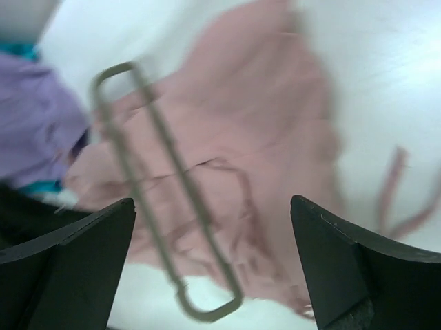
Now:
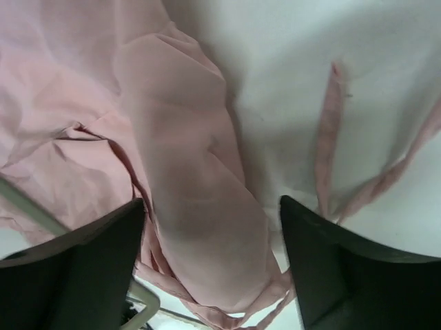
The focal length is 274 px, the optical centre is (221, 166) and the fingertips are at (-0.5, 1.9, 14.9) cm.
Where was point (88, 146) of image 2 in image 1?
[219, 173]
